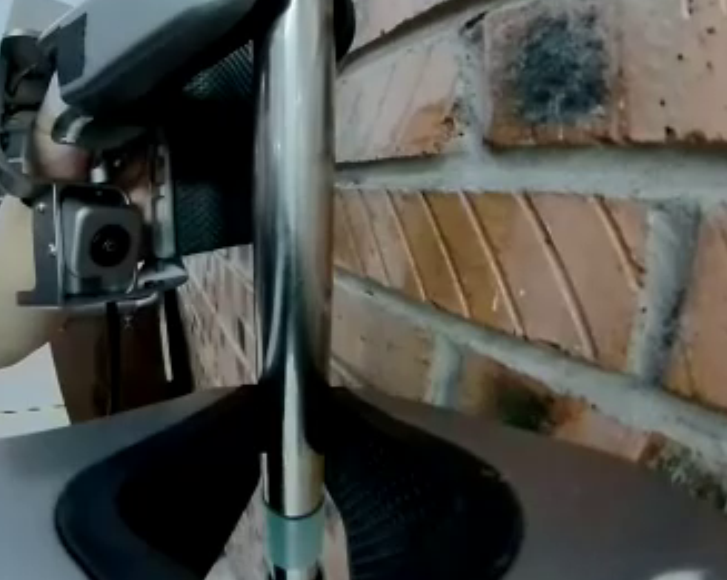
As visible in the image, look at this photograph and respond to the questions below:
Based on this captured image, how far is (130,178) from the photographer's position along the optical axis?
0.117 m

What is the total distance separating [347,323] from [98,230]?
148 millimetres

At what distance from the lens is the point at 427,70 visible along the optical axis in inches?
4.84

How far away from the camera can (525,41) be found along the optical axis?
0.089 metres

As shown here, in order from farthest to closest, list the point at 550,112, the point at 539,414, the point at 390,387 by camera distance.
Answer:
the point at 390,387 → the point at 539,414 → the point at 550,112

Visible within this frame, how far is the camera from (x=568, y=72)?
8.3 centimetres

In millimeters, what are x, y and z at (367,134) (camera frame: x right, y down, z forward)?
(4, -80, 163)

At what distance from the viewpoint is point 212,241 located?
0.446ft

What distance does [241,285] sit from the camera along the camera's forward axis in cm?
41.4

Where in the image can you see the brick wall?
(643, 176)

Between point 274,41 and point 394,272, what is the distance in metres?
0.119

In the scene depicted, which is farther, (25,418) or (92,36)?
(25,418)

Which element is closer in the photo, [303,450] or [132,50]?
[132,50]

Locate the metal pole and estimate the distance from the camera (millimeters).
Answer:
[294,223], 87 millimeters

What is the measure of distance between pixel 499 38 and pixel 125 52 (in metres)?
0.119

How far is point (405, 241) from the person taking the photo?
15.7 centimetres

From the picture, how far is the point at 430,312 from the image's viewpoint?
15.2 cm

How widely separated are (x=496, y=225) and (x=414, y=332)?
2.60 inches

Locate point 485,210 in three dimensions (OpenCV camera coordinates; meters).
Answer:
(0.045, -0.028, 0.120)
